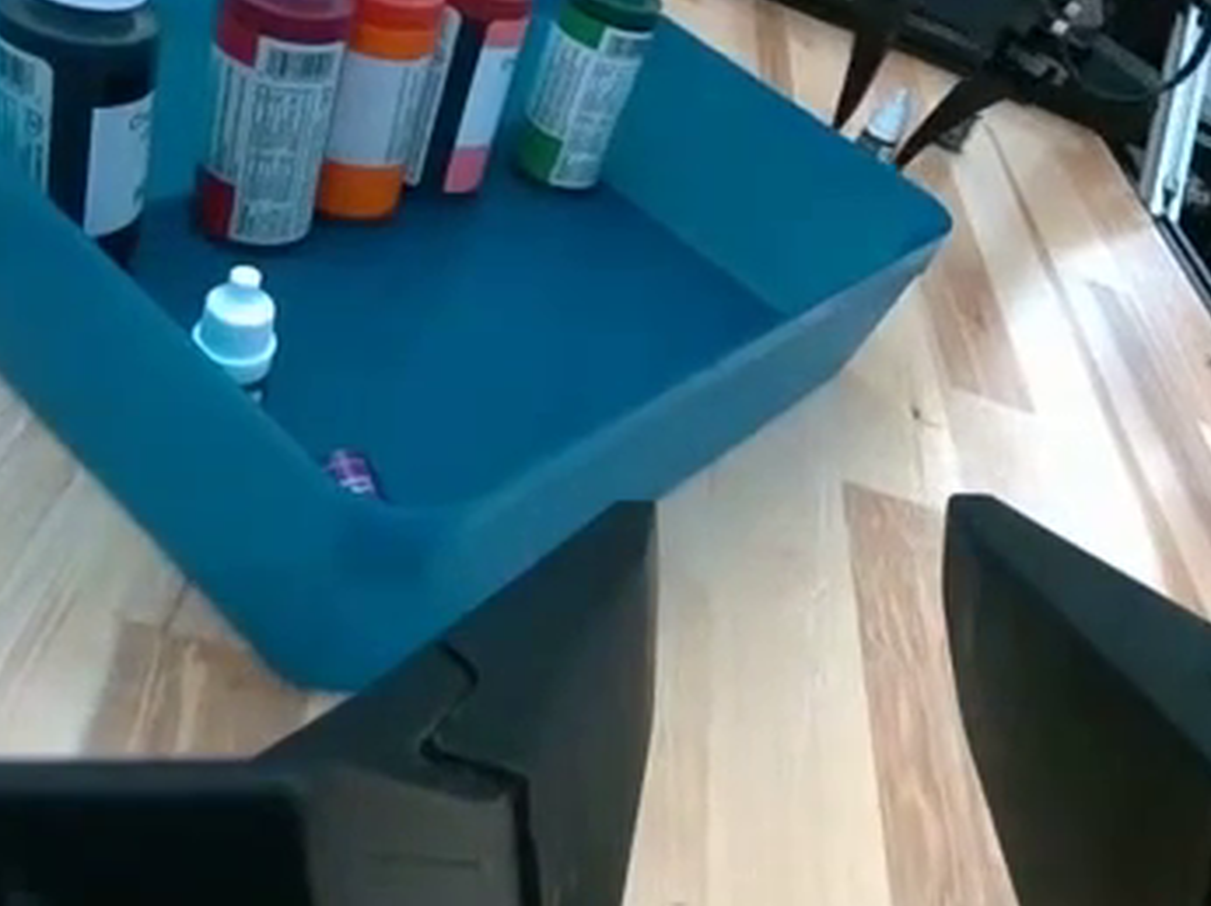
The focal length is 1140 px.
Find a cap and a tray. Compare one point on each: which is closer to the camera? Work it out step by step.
Cap: pixel (246, 334), depth ≈ 25.3 cm
Tray: pixel (547, 341), depth ≈ 36.0 cm
Comparison: 25.3 < 36.0
Closer: cap
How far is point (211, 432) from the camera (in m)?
0.212
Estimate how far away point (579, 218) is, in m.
0.425
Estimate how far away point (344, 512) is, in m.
0.198
